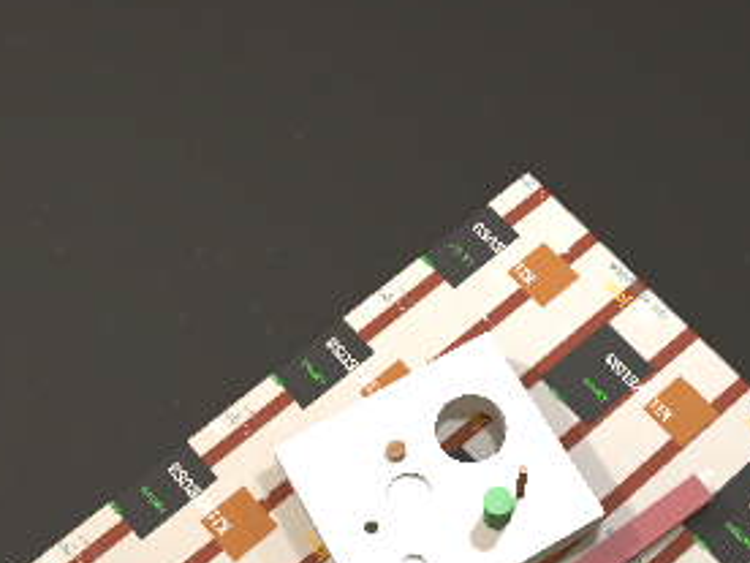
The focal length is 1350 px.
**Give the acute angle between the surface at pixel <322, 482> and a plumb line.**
~90°

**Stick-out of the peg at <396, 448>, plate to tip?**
~0.009m

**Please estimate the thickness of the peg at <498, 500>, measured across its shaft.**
~0.021m

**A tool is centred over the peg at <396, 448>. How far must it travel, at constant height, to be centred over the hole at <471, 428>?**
~0.057m

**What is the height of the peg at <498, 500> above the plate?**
~0.040m

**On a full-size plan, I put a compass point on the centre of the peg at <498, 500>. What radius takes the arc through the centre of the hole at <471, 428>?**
~0.068m

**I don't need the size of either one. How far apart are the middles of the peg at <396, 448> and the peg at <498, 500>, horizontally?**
~0.086m

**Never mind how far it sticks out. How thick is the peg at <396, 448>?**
~0.015m

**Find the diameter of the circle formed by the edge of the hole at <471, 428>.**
~0.054m

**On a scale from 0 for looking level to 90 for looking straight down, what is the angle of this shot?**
~65°

